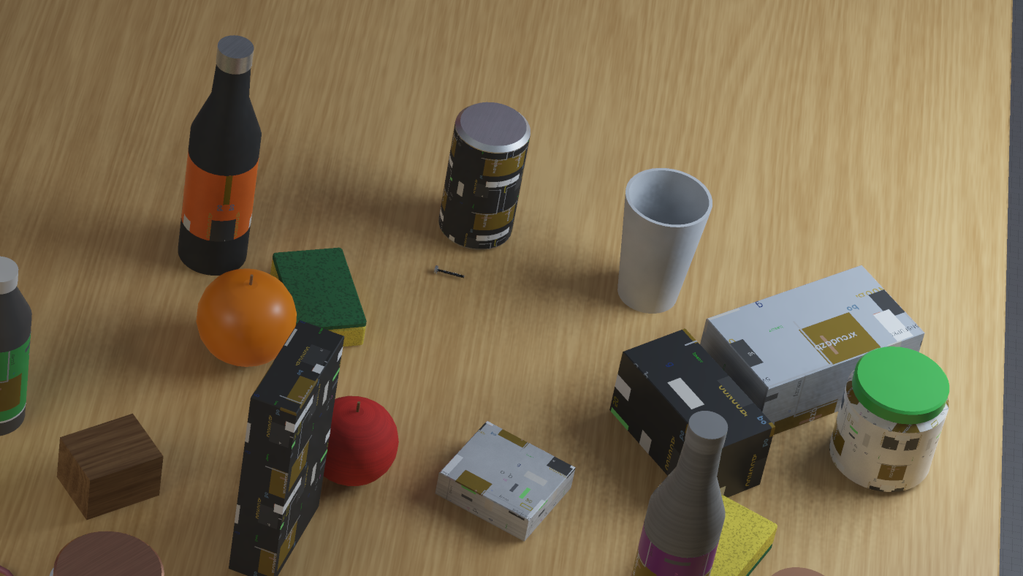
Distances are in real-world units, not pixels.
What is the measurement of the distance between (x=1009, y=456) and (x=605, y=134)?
113.2cm

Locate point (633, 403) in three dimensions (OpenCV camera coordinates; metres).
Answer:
(0.102, 0.096, 3.009)

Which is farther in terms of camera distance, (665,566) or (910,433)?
(910,433)

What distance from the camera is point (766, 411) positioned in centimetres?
301.9

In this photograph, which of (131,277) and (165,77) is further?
(165,77)

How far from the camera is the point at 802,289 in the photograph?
3094 mm

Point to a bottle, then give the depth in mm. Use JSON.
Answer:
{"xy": [221, 167], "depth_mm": 3015}

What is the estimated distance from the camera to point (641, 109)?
3.345m

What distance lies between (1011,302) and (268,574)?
1831 mm

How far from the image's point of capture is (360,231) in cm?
316.7

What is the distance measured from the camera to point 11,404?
9.532 ft

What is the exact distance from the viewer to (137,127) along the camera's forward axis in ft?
10.583

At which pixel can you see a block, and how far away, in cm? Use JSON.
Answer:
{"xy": [109, 466], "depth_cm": 285.2}

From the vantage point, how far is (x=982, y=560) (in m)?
2.979

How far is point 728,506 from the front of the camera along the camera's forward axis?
2943mm

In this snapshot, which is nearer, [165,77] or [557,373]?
[557,373]

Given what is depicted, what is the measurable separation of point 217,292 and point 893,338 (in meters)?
0.577

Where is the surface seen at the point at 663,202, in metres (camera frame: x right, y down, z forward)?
(0.132, -0.074, 3.131)

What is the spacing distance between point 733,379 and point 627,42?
49.1 centimetres
